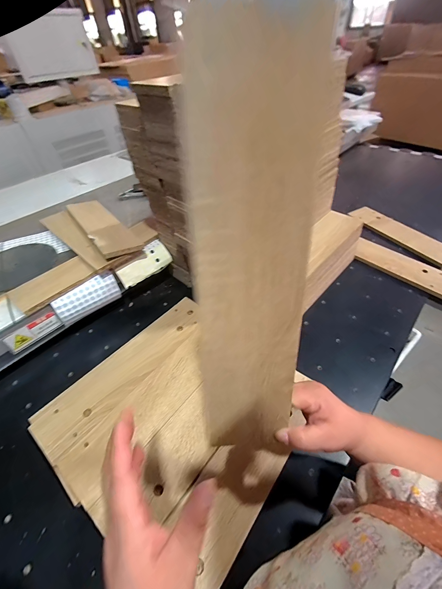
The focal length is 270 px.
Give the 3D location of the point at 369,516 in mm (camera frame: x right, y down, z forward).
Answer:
(129, 192, 233)

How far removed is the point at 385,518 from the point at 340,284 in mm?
530

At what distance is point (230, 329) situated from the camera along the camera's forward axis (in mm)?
240

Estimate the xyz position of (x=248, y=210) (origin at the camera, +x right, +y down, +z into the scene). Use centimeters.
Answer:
(2.0, -6.0, 18.6)

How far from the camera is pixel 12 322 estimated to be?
52.2 cm

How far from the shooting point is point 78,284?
0.577 metres

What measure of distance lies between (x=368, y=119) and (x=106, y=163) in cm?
117.8

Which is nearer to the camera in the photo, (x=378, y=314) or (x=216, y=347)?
(x=216, y=347)

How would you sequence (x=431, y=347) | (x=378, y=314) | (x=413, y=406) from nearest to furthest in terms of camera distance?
(x=378, y=314)
(x=413, y=406)
(x=431, y=347)

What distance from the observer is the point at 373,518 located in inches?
8.98

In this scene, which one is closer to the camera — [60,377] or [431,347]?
[60,377]

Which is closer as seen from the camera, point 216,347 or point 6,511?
point 216,347

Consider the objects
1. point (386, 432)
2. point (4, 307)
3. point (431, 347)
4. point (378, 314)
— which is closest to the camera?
point (386, 432)

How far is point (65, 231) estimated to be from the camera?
27.31 inches

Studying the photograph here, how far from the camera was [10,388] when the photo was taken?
0.547m

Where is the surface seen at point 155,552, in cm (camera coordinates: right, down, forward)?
(-4.6, 18.1, 19.4)

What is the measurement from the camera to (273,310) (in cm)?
23.1

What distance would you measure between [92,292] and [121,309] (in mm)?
96

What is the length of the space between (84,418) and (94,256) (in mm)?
337

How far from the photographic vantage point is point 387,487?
0.246m

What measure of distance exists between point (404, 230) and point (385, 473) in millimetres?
753

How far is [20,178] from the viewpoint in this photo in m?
1.948

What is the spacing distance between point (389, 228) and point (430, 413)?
3.697 feet
